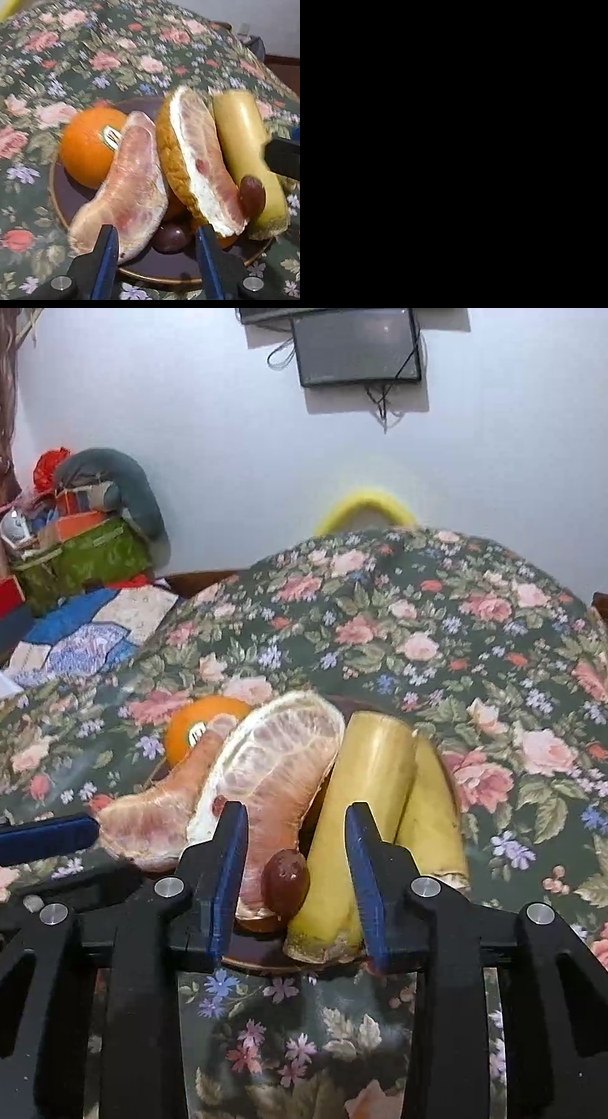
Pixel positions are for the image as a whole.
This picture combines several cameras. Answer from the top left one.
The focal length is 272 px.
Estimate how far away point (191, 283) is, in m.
0.156
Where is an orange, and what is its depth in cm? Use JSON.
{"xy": [88, 149], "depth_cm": 17.6}
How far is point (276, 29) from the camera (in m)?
1.663
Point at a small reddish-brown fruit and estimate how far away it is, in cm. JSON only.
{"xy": [253, 193], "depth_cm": 16.3}
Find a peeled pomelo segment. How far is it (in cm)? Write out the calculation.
Position in the image: (125, 184)
Opposite edges: (103, 180), (165, 212)
Span in pixels = sqrt((165 - 103)**2 + (212 - 180)**2) = 70 px
Real span ~ 4.3 cm
Distance from the camera = focal length * real span / span in pixels = 272 * 4.3 / 70 = 16.7 cm
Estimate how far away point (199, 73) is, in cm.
38.0
